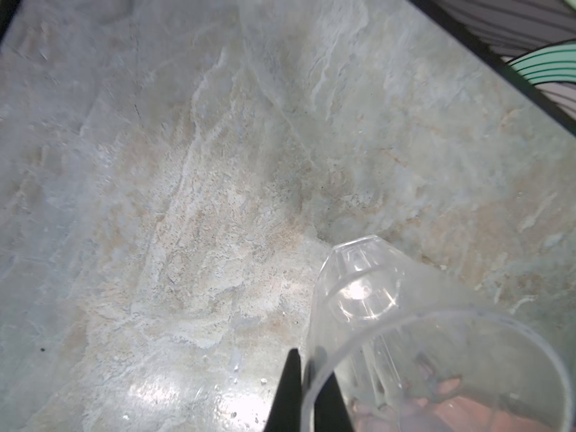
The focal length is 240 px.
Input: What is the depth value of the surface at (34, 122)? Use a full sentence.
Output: The depth of the surface at (34, 122) is 6.8 inches.
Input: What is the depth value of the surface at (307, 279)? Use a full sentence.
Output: The depth of the surface at (307, 279) is 8.4 inches.
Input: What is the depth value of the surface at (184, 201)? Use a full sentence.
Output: The depth of the surface at (184, 201) is 7.6 inches.
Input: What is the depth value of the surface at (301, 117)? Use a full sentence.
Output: The depth of the surface at (301, 117) is 8.3 inches.
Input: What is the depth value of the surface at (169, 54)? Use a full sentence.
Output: The depth of the surface at (169, 54) is 7.5 inches.
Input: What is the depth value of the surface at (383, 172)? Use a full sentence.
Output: The depth of the surface at (383, 172) is 9.0 inches.
